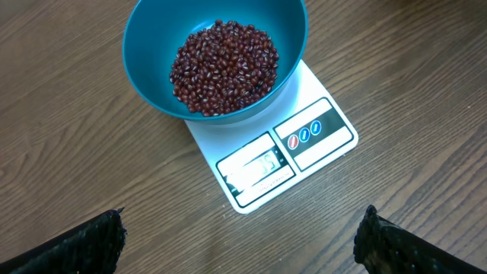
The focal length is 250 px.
[request] Give me the in-plane correction for aiming the gripper at the teal-blue bowl seen at [144, 72]. Report lengths in centimetres.
[reply] Left 9.7cm / up 2.4cm
[request] The white scale seen at [319, 141] right of the gripper? Write 1 for yes and 0 for no.
[reply] 1
[request] How far does the hand have to reach forward to get level with the white scale seen at [319, 141]? Report lengths in centimetres.
[reply] 16.3cm
[request] Tell me how much farther the gripper must advance to line up with the teal-blue bowl seen at [144, 72]. Report lengths in centimetres.
[reply] 17.2cm
